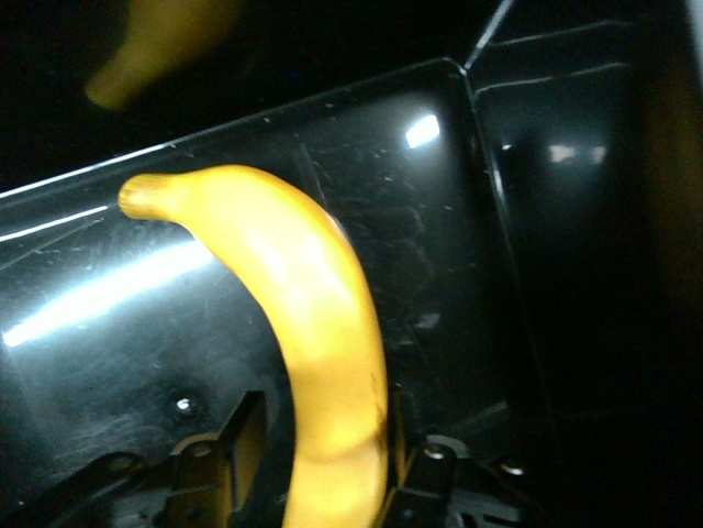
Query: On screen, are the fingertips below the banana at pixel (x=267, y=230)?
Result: yes
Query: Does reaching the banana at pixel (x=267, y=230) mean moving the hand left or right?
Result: left
